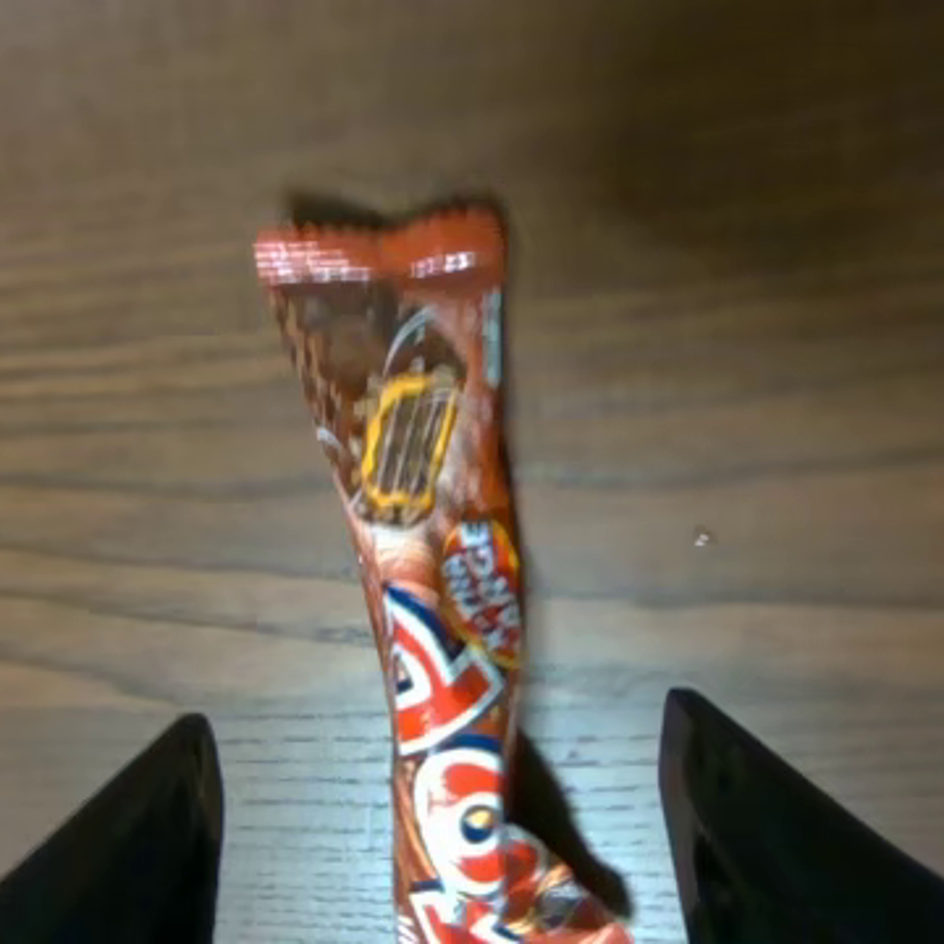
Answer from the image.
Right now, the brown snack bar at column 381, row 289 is 11 cm from the gripper tips.
